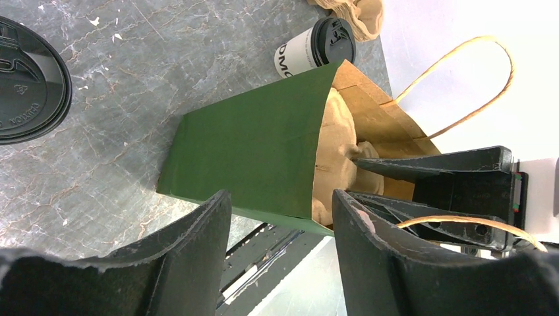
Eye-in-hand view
In this image, is the surface at (211, 291) over 6.4 centimetres away from the camera?
a) Yes
b) No
a
In this image, is the surface at (171, 31) over 30 centimetres away from the camera?
a) No
b) Yes
b
In this image, is the surface at (51, 51) over 9 centimetres away from the camera?
a) Yes
b) No
a
In this image, is the surface at (521, 37) over 24 centimetres away from the camera?
a) No
b) Yes
b
In this image, is the surface at (285, 124) over 10 centimetres away from the camera?
a) No
b) Yes
b
